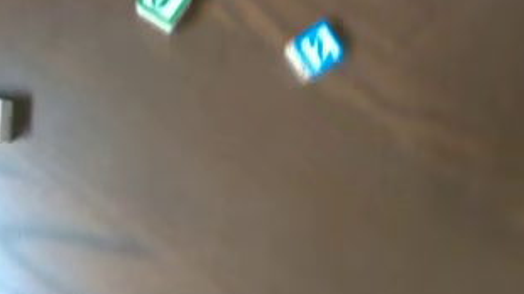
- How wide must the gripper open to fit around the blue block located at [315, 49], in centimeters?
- 4.0 cm
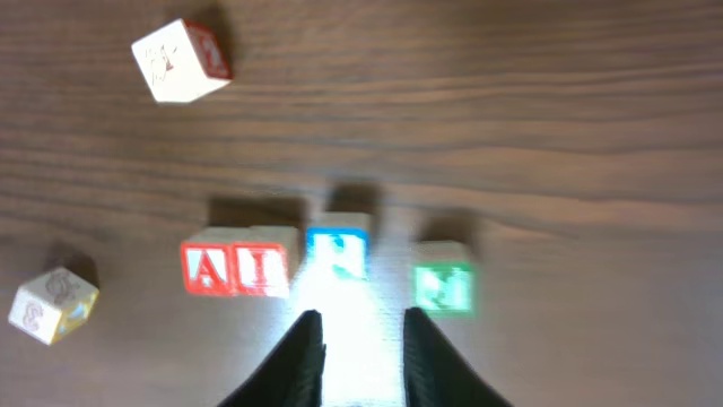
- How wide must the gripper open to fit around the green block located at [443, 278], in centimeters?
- 3.0 cm
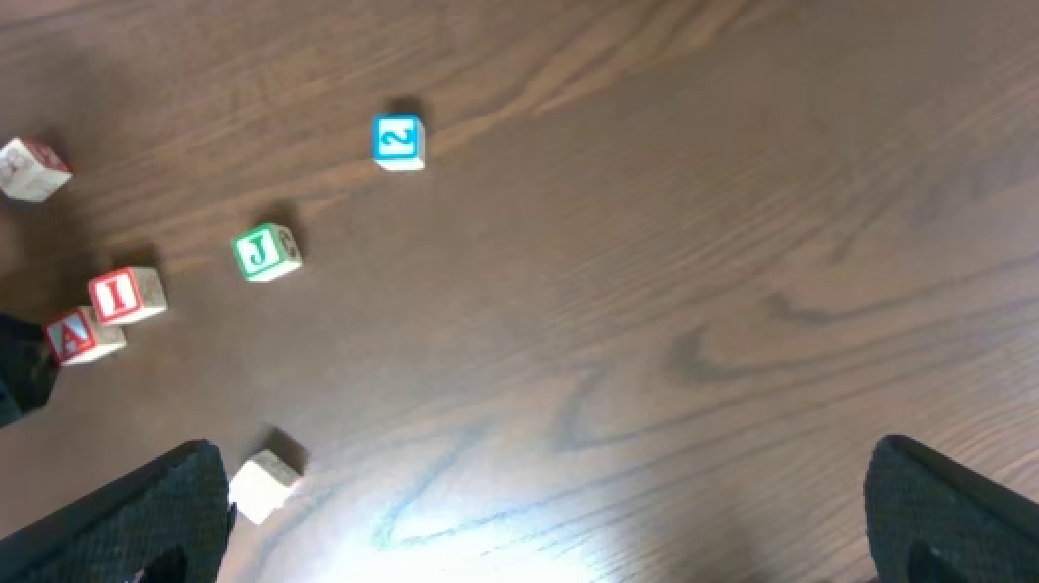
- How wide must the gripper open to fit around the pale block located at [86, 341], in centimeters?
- 3.5 cm
